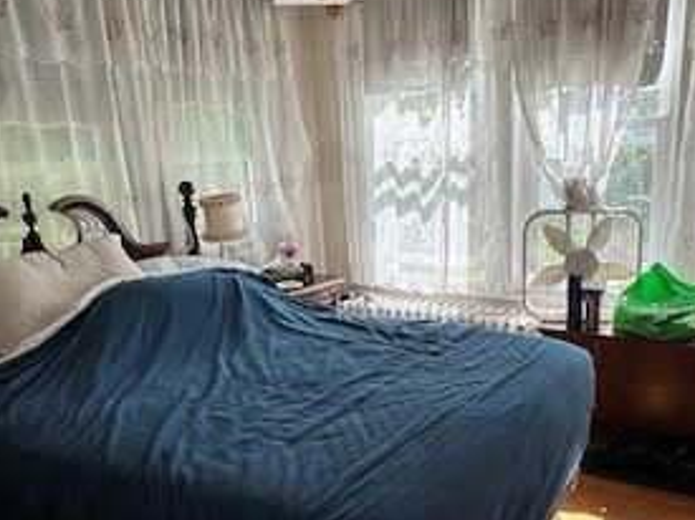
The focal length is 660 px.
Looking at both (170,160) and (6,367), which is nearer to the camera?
(6,367)

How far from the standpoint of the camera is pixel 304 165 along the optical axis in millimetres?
3671

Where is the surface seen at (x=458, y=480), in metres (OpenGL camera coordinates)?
(0.24, -0.47, -1.33)

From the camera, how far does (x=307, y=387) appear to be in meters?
1.88

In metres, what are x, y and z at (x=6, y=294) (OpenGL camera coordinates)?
(-1.12, -0.13, -2.26)

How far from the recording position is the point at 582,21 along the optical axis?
289cm

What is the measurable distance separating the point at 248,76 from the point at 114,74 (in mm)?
726

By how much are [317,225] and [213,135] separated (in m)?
0.83

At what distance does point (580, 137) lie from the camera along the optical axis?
2.95 meters

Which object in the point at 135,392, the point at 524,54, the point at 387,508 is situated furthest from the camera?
the point at 524,54

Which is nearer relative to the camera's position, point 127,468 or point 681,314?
point 127,468

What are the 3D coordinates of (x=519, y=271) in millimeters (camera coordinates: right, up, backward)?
(862, -72, -3237)

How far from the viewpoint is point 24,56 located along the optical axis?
101 inches

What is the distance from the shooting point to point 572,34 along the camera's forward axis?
2920 millimetres

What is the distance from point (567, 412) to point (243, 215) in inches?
77.9

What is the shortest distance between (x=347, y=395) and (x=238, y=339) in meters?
0.62

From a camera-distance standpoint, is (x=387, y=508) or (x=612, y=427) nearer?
(x=387, y=508)

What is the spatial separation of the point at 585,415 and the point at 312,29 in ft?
8.52

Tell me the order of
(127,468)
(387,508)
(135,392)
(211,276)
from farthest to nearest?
(211,276)
(135,392)
(127,468)
(387,508)

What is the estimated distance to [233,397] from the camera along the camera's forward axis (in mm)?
1834

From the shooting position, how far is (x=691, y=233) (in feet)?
9.07

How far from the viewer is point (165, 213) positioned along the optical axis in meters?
3.05

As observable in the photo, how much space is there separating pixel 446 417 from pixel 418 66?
7.34ft
